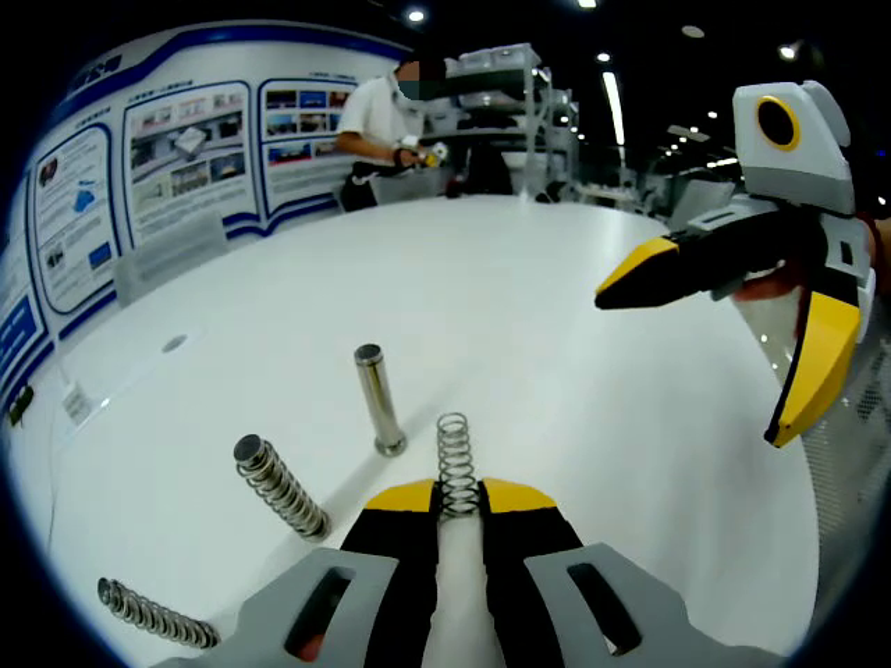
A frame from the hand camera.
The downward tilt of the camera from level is 31°.
